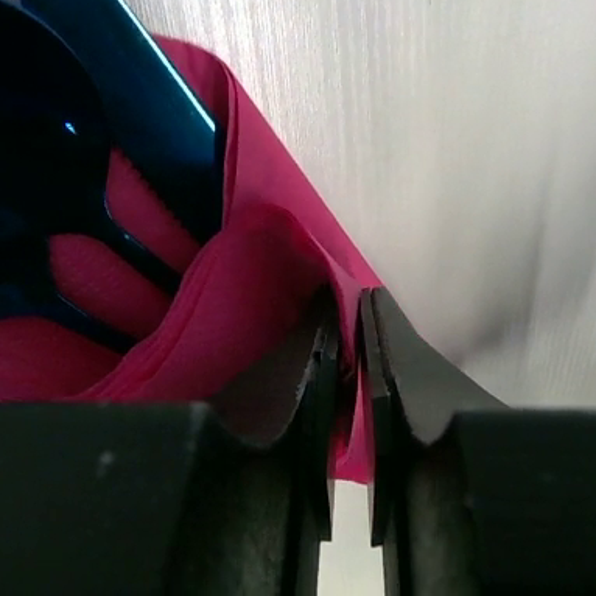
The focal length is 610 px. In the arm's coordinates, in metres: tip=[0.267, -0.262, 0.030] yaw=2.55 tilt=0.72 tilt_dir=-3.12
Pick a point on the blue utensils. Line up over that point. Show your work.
Blue utensils: pixel (5, 145)
Going straight down, the gripper lands at: (308, 267)
Error right in the picture ≈ -0.062 m
Error up in the picture ≈ 0.051 m
Picture right, in the arm's axes = (cos(yaw), sin(yaw)) = (cos(2.55), sin(2.55)) = (-0.830, 0.558)
Picture up, in the arm's axes = (-sin(yaw), cos(yaw)) = (-0.558, -0.830)
Move = error right × picture right + error up × picture up = -0.062 × (-0.830, 0.558) + 0.051 × (-0.558, -0.830) = (0.023, -0.077) m
Target = tip + move = (0.267, -0.262) + (0.023, -0.077) = (0.290, -0.339) m
Length of the move = √(0.023² + (-0.077)²) = 0.080 m
Lined up already (within 0.02 m)? 0.080 ≥ 0.02, so no
